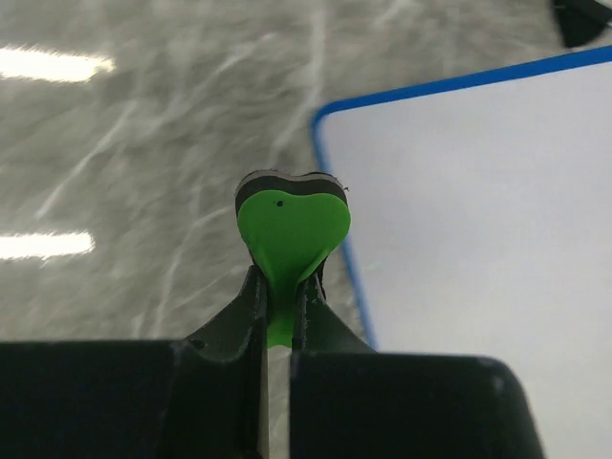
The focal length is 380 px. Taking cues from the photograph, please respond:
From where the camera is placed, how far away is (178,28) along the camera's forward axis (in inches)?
7.95

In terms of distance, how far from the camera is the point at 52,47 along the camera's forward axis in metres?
0.18

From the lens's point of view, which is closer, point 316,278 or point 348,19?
point 316,278

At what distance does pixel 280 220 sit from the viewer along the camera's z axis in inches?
4.68

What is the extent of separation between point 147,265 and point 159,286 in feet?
0.06

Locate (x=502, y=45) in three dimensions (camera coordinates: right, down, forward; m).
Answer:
(0.156, -0.148, 0.293)

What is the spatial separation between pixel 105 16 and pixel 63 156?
0.247 ft

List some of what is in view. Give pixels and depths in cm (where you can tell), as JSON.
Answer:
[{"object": "eraser", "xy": [292, 225], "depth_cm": 12.0}, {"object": "whiteboard", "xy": [478, 220]}]

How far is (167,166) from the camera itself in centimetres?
22.3

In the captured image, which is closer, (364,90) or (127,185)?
(127,185)

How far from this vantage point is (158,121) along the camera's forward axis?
21.3cm

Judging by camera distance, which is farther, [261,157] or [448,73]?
[448,73]

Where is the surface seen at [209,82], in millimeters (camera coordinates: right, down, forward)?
(-55, -87, 217)

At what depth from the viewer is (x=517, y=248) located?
282 millimetres

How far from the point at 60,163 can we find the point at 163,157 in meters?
0.05

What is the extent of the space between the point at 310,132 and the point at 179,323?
16.0cm

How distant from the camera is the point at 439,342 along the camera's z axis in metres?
0.32

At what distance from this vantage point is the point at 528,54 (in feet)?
1.00
